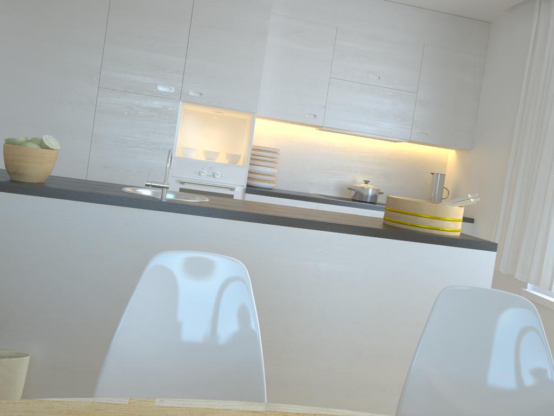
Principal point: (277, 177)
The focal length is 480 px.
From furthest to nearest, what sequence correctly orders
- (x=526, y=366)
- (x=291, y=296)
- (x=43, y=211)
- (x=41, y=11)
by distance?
(x=41, y=11) → (x=291, y=296) → (x=43, y=211) → (x=526, y=366)

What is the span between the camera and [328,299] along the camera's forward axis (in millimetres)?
2066

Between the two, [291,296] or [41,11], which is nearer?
[291,296]

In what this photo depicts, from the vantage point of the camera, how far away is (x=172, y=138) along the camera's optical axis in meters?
3.68

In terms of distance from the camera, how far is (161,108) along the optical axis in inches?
144

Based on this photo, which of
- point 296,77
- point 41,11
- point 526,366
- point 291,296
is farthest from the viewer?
point 296,77

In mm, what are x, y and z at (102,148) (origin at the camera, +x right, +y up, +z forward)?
(-1310, 222, 3594)

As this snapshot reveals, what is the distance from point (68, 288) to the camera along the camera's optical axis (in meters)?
1.88

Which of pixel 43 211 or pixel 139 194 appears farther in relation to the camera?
pixel 139 194

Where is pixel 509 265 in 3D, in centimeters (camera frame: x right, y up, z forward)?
(169, -64, 347)

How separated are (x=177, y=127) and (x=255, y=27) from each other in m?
0.98

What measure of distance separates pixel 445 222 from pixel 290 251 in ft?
2.51

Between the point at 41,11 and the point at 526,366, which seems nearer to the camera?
the point at 526,366

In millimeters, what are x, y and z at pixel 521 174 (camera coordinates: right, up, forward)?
(1789, 26, 3508)

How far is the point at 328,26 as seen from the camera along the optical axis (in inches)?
159

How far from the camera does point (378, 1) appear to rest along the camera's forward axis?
4111mm

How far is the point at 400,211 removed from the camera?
2.29m

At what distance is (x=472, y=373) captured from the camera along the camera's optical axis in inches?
51.5

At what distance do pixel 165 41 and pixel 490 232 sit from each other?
2988mm

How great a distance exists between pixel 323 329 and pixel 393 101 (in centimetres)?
262

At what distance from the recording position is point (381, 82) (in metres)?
4.15

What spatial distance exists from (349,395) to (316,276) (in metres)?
0.55

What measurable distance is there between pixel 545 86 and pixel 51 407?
361cm
